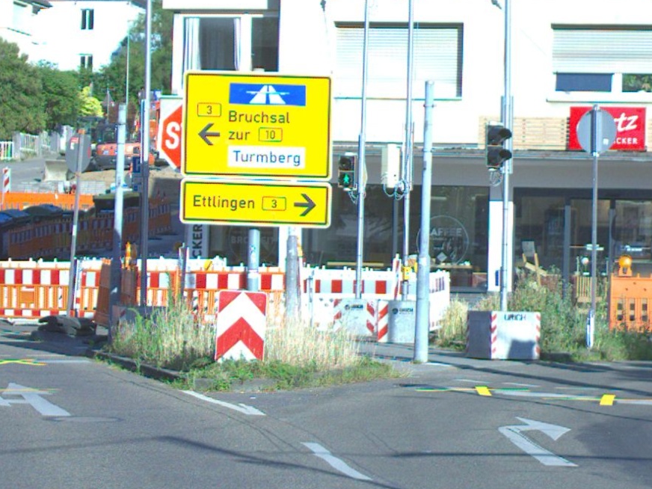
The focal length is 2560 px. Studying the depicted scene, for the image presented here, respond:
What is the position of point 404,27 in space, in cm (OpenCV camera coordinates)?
(152, -418, 4969)

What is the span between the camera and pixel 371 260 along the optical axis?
1969 inches

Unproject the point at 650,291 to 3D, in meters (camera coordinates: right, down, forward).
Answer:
(5.36, 0.77, 42.34)

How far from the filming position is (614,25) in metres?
48.9

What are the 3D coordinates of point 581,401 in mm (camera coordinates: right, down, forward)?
(2542, 1550, 25498)

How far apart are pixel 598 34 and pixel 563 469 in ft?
105

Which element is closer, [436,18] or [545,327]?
[545,327]

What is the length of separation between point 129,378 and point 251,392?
1.95m

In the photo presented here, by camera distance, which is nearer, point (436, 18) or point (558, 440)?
point (558, 440)

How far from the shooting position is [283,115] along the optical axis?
2913 cm

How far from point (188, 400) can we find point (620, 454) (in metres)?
6.20

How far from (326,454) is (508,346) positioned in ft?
46.0

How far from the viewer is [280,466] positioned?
17.9 meters

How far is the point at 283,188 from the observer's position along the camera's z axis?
1147 inches

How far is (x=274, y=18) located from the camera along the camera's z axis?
167 ft

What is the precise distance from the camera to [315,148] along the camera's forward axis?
95.6 feet

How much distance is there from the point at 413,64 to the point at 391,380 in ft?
72.3

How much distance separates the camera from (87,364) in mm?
30741

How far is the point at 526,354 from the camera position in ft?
107

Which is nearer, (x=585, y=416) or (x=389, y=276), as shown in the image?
(x=585, y=416)

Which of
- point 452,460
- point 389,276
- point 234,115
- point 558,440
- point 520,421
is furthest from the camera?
point 389,276

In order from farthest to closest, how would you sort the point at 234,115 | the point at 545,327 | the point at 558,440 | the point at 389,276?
the point at 389,276 → the point at 545,327 → the point at 234,115 → the point at 558,440

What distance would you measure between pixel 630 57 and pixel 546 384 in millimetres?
21845
